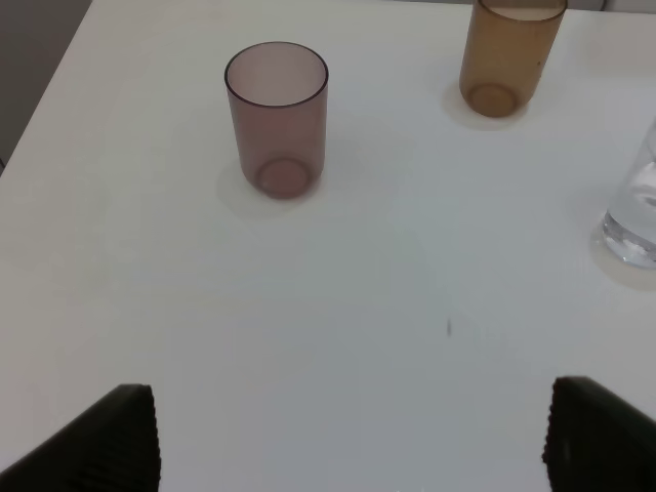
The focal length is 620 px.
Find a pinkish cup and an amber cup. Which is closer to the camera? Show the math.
Pinkish cup: at (278, 117), depth ≈ 37.7 cm
Amber cup: at (507, 56), depth ≈ 46.1 cm
Comparison: 37.7 < 46.1
Closer to the camera: pinkish cup
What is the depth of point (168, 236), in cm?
42.3
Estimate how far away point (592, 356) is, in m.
0.370
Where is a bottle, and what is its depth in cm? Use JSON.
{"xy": [636, 205], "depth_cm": 39.8}
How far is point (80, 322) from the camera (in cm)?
37.9
